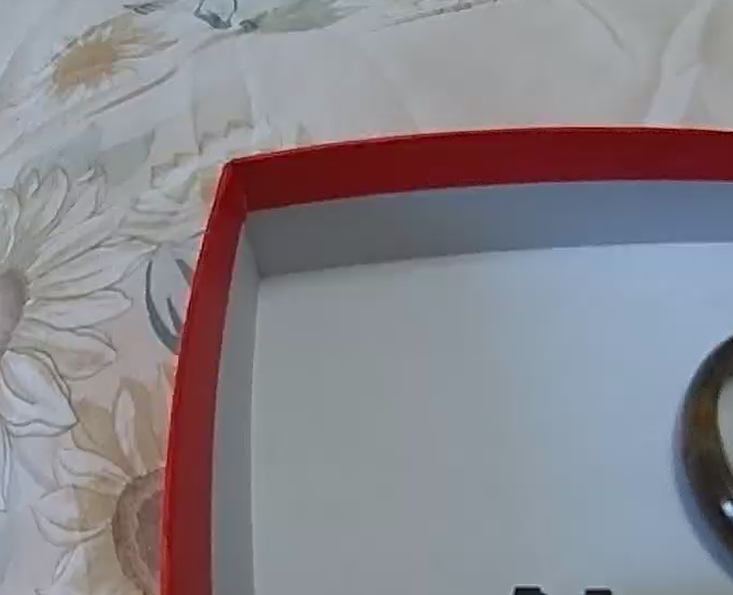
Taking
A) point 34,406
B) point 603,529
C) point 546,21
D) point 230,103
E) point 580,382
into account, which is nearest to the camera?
point 603,529

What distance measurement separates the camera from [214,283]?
14.2 centimetres

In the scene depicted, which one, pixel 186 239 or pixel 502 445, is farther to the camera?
pixel 186 239

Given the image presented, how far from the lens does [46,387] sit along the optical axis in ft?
0.557

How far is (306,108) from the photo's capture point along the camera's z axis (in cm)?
24.3

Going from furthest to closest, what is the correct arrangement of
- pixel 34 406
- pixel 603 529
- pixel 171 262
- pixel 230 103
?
pixel 230 103, pixel 171 262, pixel 34 406, pixel 603 529

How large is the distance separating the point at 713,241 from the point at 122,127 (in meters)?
0.224

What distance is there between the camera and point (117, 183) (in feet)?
0.750

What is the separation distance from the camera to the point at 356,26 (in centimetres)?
29.8

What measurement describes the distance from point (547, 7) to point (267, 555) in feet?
0.882

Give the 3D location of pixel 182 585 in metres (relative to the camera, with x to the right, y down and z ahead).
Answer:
(-0.031, 0.042, 0.096)

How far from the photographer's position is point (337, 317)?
6.53 inches

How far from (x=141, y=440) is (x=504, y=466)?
85 mm

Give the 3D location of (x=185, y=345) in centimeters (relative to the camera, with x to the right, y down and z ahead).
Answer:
(-3.4, 0.8, 12.3)

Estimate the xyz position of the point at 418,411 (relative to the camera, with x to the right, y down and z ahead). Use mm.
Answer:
(11, 25, 146)

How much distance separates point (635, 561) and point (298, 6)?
311 mm

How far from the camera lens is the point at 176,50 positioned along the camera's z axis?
31.5 centimetres

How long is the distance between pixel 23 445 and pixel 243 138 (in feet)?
0.413

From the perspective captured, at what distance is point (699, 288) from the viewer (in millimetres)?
162

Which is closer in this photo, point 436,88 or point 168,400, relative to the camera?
point 168,400

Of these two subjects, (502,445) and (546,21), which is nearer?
(502,445)

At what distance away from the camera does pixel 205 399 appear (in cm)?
12.6

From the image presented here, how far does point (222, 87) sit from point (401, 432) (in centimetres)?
18.6
